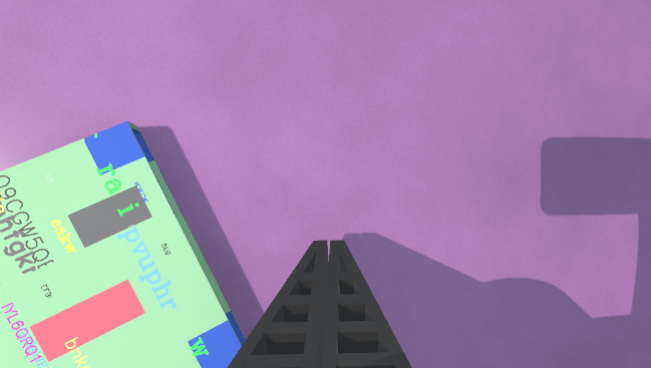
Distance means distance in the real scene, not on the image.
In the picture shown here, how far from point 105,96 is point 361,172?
8.5 centimetres

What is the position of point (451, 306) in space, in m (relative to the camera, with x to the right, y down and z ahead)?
(0.047, 0.045, 0.148)

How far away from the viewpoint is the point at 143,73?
0.136m

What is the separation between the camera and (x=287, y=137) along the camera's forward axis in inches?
5.57

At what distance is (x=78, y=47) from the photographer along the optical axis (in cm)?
13.3

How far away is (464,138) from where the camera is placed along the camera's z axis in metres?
0.151

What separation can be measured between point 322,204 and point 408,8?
79mm

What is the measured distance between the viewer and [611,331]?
15.7 cm

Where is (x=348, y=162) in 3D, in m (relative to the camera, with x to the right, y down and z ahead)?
(0.009, -0.007, 0.144)

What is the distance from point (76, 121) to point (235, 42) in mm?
55

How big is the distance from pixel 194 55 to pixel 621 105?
0.169m

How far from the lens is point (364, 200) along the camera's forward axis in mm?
144

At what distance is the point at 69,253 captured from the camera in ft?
0.394

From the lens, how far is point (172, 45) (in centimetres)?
13.7

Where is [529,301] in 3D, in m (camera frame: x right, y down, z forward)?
(0.079, 0.045, 0.152)

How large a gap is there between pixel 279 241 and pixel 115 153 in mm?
55

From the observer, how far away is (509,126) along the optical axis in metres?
0.154
